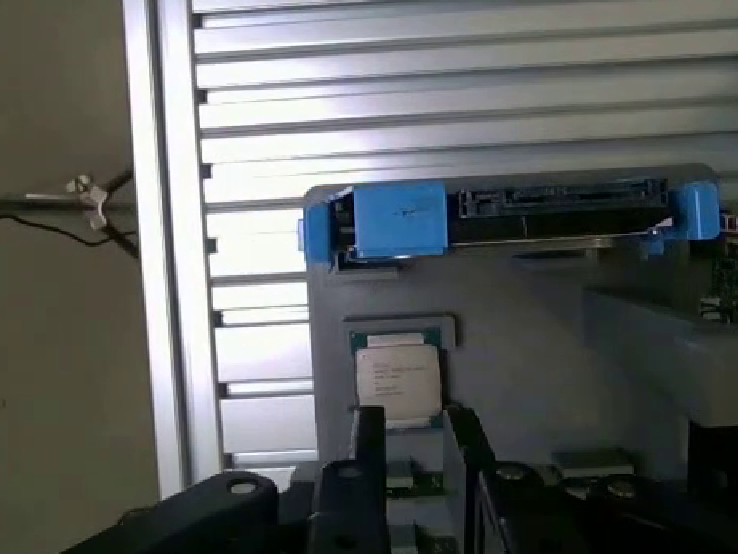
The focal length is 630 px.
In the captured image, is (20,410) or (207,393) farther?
(20,410)

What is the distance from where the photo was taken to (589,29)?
0.327 meters

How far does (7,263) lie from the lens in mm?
1195

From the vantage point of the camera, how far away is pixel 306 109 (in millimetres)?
333

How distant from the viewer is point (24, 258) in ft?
3.913

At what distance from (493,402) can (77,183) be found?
2.212 ft

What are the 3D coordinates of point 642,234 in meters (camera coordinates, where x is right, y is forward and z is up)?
(0.080, 0.183, 0.012)

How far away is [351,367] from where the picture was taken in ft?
1.096

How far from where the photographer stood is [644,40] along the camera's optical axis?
32.6cm

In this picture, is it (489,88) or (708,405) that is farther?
(489,88)

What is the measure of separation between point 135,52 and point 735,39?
31.8cm

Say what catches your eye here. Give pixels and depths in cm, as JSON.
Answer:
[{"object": "matt grey plastic rack", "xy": [559, 372], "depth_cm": 33.4}]

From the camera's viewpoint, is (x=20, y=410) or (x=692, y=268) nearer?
(x=692, y=268)

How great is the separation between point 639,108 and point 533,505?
28.8 cm

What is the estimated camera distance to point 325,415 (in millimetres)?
338

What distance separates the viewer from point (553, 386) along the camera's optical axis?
33.5cm

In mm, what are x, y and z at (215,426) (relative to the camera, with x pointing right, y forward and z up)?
(-84, 347, -82)
